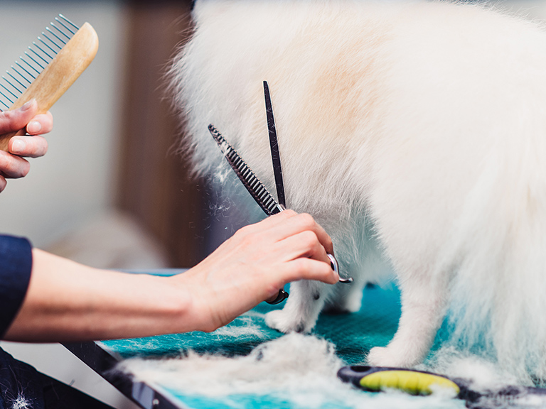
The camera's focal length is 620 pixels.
the grooming scissors near (255, 181) observed depth	46 cm
the grooming scissors near (255, 181) size along longest axis	16 cm
